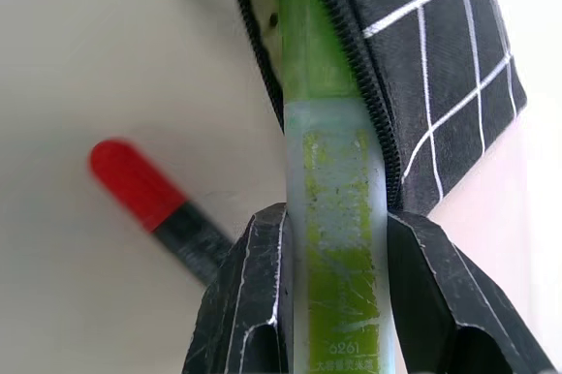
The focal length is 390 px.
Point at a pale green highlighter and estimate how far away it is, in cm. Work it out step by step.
Location: (343, 352)
Edge pixels: (287, 178), (384, 173)
Size in pixels = sqrt((384 - 287)**2 + (178 - 173)**2) = 97 px
Actual size ~ 2.2 cm
Distance = focal length * actual size / size in pixels = 390 * 2.2 / 97 = 8.8 cm
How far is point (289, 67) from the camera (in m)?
0.09
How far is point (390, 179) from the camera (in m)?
0.10
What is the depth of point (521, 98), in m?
0.20
